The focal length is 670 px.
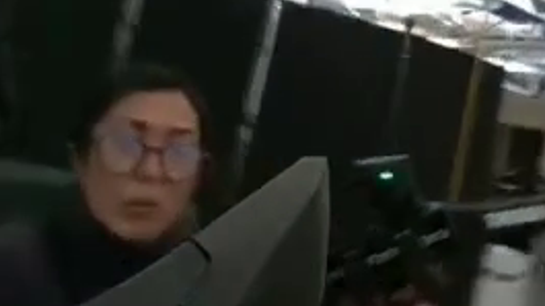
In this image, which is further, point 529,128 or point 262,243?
point 529,128

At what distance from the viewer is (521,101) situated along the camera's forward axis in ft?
16.952

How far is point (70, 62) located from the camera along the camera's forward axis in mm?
2017

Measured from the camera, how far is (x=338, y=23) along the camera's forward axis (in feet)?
7.780

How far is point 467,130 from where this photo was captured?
2530 millimetres

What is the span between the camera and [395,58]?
7.984ft

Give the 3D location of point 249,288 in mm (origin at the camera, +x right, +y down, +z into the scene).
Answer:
(-2, 13, 67)

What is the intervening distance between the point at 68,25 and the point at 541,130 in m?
4.157

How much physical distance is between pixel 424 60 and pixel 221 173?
872 mm

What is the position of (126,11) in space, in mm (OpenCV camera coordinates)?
(-432, -432, 2064)

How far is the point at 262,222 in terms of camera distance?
0.266 ft

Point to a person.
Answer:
(140,212)

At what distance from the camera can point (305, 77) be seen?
2341 millimetres

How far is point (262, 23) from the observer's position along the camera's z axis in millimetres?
2306

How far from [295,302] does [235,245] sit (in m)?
0.013

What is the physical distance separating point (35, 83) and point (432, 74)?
1360 millimetres
